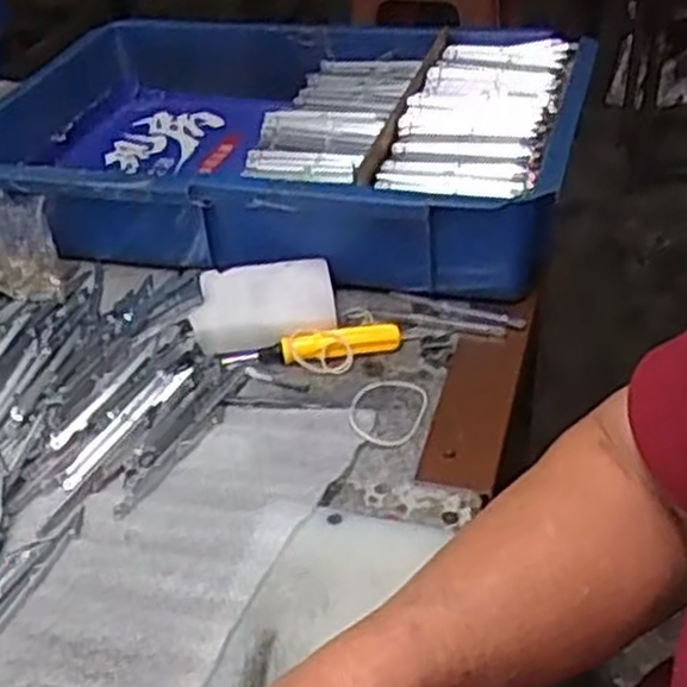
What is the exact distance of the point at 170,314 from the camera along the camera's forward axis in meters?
0.569

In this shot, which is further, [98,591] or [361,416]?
[361,416]

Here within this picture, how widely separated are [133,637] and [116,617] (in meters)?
0.015

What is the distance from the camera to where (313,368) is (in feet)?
1.754

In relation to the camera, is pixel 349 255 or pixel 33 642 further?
pixel 349 255

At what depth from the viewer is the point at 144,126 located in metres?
0.786

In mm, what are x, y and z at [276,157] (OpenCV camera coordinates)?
(-45, -124, 625)

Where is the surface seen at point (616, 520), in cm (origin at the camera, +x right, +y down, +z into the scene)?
(9.9, 6.5, 34.4)

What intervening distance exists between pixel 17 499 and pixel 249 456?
11.6 centimetres

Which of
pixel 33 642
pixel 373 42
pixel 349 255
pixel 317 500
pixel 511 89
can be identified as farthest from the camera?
pixel 373 42

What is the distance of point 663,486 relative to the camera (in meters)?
0.345

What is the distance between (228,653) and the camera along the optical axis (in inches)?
14.96

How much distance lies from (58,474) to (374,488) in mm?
159

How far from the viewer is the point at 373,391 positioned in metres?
0.515

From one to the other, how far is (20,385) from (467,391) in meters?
0.240

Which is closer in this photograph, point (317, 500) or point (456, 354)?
point (317, 500)

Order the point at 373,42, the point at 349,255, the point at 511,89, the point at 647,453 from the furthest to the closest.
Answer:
the point at 373,42, the point at 511,89, the point at 349,255, the point at 647,453

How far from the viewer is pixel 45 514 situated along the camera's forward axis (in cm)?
45.0

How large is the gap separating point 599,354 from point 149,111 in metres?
0.899

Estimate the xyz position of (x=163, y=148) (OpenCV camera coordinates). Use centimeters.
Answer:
(-14.6, -15.8, 75.7)

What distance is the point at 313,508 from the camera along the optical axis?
43.9 cm

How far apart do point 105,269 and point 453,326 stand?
24.2cm

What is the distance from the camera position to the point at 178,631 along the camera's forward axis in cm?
39.3
